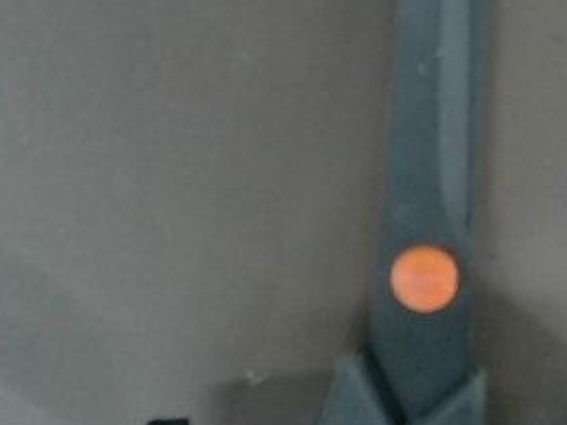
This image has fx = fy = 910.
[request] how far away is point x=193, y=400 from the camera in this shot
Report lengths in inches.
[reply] Roughly 6 inches
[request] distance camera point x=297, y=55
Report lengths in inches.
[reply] Roughly 5 inches
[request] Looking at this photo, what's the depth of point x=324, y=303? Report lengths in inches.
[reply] Roughly 6 inches
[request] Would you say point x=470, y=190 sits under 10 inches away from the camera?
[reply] Yes
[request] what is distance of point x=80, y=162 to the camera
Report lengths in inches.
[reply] Roughly 6 inches
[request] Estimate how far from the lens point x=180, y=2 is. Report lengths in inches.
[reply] Roughly 5 inches
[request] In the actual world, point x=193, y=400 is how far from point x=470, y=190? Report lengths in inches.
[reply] Roughly 2 inches
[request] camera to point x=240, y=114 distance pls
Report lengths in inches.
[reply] Roughly 6 inches
